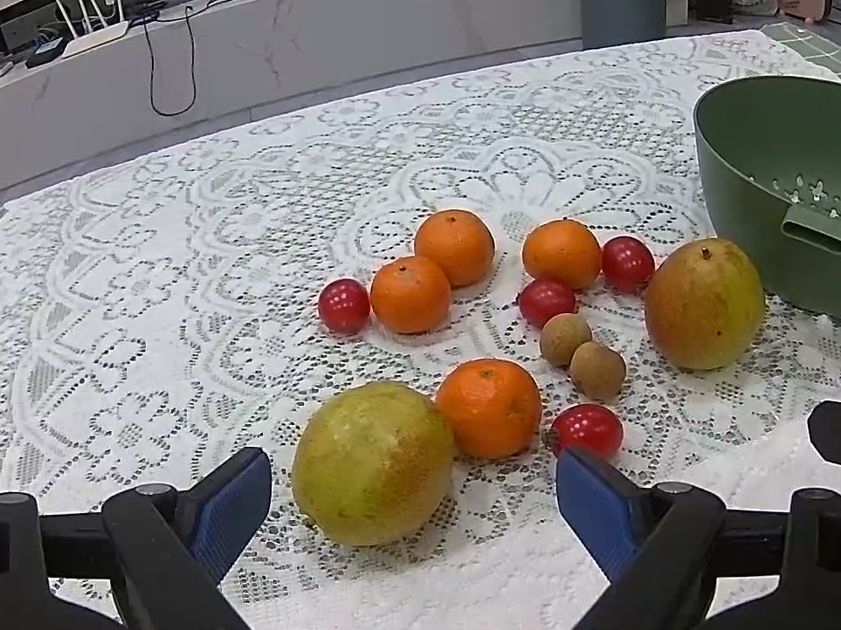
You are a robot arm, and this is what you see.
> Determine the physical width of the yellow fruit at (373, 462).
6.7 centimetres, roughly.
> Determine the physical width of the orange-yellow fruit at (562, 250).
4.4 centimetres, roughly.
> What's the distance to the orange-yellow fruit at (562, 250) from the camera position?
Around 35.1 centimetres.
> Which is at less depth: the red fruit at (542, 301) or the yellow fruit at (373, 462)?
The yellow fruit, it seems.
